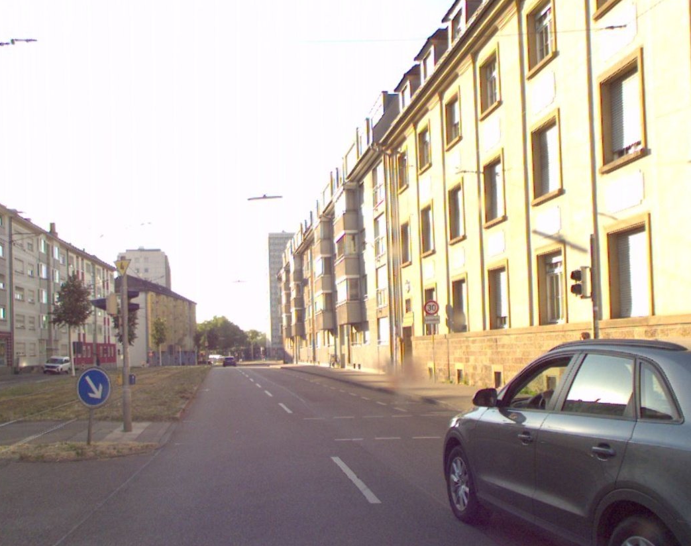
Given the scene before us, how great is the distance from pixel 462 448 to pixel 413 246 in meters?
24.0

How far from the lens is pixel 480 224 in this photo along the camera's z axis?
74.3 feet

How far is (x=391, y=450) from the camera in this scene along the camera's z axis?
9.84m

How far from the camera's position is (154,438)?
11151mm

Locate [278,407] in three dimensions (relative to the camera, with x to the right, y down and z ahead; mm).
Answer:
(-2009, 3793, 18028)

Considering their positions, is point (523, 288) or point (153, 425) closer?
point (153, 425)

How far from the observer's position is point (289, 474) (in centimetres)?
785

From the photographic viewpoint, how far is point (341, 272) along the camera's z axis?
4168 cm

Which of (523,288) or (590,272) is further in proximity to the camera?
(523,288)

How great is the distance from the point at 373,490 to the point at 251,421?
7756 mm

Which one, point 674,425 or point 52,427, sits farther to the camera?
point 52,427

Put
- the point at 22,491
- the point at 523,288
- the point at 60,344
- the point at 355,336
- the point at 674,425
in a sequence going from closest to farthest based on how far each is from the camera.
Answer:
the point at 674,425 < the point at 22,491 < the point at 523,288 < the point at 355,336 < the point at 60,344

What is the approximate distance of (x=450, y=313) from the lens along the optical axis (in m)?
25.4

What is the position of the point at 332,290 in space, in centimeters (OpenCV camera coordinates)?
(-138, 144, 4976)

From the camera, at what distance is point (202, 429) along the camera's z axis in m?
12.7

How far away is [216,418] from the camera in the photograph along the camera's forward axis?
15.0 metres

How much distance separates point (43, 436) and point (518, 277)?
552 inches

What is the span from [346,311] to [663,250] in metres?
27.1

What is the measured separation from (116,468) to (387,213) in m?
26.5

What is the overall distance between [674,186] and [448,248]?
1224cm

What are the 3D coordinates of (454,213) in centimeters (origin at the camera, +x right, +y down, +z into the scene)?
(386, -213, 2548)

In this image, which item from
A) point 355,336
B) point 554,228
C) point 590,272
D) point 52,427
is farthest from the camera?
point 355,336

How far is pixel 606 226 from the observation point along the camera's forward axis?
15.8 metres
